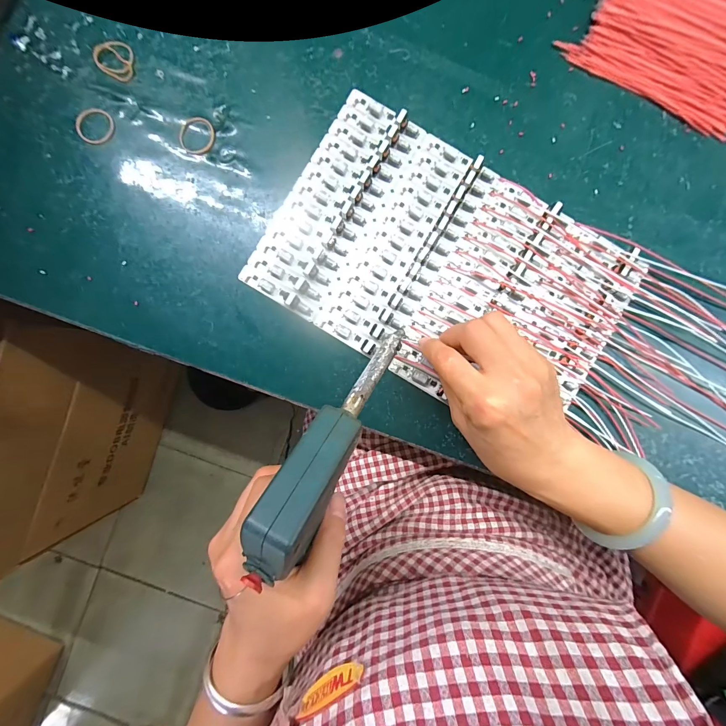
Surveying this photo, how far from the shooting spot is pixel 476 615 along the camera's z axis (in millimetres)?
195

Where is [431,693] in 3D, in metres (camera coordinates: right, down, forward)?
(0.034, 0.165, 0.168)

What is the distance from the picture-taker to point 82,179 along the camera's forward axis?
293 millimetres

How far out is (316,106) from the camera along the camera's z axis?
293mm

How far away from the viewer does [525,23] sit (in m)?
0.291

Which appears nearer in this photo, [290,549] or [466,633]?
[290,549]

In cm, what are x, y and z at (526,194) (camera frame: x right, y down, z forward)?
(13.9, -14.3, 28.6)

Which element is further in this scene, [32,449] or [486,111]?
[32,449]

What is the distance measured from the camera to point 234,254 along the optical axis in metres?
0.291

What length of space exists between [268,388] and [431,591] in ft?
0.647

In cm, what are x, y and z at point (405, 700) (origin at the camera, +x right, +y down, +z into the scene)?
(2.1, 16.9, 16.9)

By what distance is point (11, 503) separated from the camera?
0.585m

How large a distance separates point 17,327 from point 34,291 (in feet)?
1.064

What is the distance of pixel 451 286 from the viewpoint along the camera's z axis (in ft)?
0.949

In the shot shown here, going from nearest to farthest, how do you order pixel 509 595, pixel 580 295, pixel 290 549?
pixel 290 549
pixel 509 595
pixel 580 295

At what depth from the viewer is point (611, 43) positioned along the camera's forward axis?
0.934ft

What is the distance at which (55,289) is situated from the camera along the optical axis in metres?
0.286

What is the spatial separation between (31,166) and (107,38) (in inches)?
5.09

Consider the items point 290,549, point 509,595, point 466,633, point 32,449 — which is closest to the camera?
point 290,549

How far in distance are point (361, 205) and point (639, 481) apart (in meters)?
0.293

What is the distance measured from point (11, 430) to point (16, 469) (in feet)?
0.276

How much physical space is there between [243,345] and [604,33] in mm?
405

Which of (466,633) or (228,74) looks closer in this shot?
(466,633)
